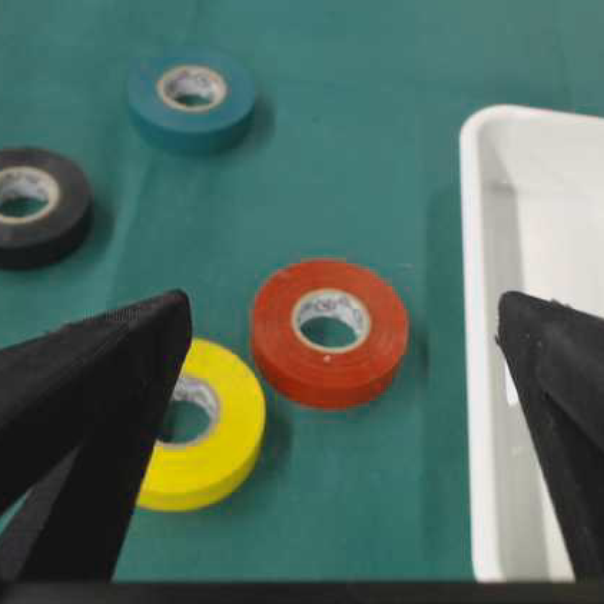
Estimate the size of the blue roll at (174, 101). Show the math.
Real span ~ 6.6 cm
Edges: (129, 101), (254, 101)
Apparent span = 254 - 129 = 125 px
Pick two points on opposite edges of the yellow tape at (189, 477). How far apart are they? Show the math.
Real span ~ 6.8 cm
Edges: (185, 510), (238, 358)
Apparent span = sqrt((238 - 185)**2 + (510 - 358)**2) = 161 px
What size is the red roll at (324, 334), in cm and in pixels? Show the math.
Real span ~ 7.1 cm
Edges: (251, 334), (407, 334)
Apparent span = 407 - 251 = 156 px
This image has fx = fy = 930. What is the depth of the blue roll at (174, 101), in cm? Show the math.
Distance from the camera = focal length * real span / apparent span = 930 * 6.6 / 125 = 49.1 cm
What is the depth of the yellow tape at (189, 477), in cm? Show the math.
Distance from the camera = focal length * real span / apparent span = 930 * 6.8 / 161 = 39.3 cm
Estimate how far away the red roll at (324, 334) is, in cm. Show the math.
Distance from the camera = focal length * real span / apparent span = 930 * 7.1 / 156 = 42.3 cm
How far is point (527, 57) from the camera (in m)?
0.592
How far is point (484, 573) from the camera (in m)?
0.336
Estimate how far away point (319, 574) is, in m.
0.366
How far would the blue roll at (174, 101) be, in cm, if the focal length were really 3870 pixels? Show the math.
Distance from the camera = focal length * real span / apparent span = 3870 * 6.6 / 125 = 204.3 cm
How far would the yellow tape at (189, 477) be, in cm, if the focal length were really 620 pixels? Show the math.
Distance from the camera = focal length * real span / apparent span = 620 * 6.8 / 161 = 26.2 cm
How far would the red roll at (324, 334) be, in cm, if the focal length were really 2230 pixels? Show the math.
Distance from the camera = focal length * real span / apparent span = 2230 * 7.1 / 156 = 101.5 cm
